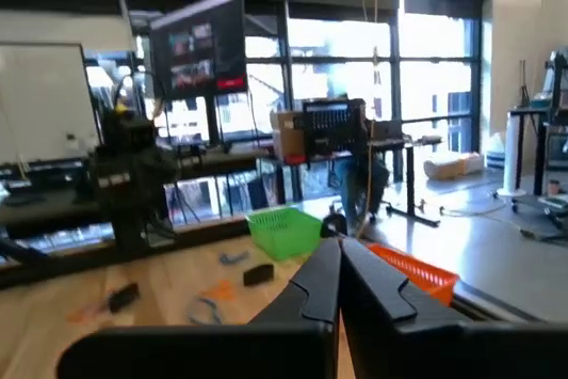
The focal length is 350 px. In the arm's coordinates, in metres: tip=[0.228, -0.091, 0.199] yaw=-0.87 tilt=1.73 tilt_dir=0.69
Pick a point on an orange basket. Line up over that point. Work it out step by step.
Orange basket: at (436, 281)
Going straight down, the gripper lands: below the image
Gap right in the image ≈ 0.137 m
Gap up in the image ≈ 0.293 m
Image right, in the arm's axes = (cos(yaw), sin(yaw)) = (cos(-0.87), sin(-0.87)) = (0.645, -0.764)
Image up, in the arm's axes = (-sin(yaw), cos(yaw)) = (0.764, 0.645)
Move = gap right · image right + gap up · image up = 0.137 · (0.645, -0.764) + 0.293 · (0.764, 0.645) = (0.312, 0.084) m
New position = tip + move = (0.228, -0.091) + (0.312, 0.084) = (0.540, -0.007) m
Distance to move = √(0.312² + 0.084²) = 0.323 m
Lined up already (within 0.02 m)? 0.323 ≥ 0.02, so no
